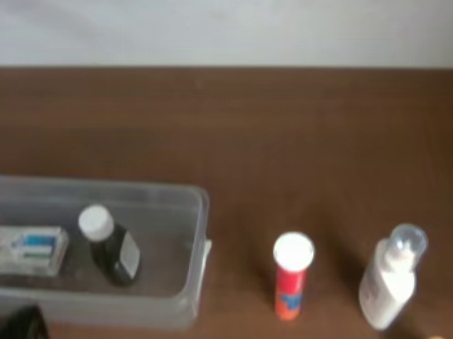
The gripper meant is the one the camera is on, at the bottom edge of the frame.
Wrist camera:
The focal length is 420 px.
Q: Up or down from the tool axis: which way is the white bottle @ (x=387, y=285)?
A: It's down in the gripper's frame.
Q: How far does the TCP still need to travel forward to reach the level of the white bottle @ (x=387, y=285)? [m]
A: Roughly 0.234 metres ahead of the tips.
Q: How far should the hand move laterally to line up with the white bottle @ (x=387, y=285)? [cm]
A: I'd say 12.4 centimetres right.
